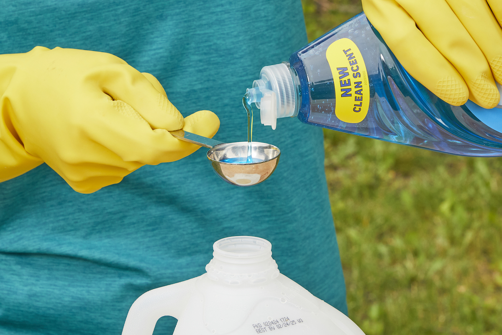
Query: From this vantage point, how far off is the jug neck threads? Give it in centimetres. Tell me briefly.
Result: Around 41.7 centimeters.
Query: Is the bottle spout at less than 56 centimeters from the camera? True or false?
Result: True
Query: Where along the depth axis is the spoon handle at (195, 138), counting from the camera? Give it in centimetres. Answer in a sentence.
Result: I'd estimate 43.4 centimeters.
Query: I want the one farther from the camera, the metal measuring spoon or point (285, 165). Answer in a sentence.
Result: That would be point (285, 165).
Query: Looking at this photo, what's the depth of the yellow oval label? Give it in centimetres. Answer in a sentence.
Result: It's roughly 43.4 centimeters from the lens.
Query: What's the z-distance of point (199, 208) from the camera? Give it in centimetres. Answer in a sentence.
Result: I'd say 50.6 centimeters.
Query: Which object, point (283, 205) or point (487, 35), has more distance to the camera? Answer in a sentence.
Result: Point (283, 205) is the farther one.
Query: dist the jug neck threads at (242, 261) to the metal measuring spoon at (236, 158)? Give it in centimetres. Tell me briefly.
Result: Looks like 7.5 centimeters.
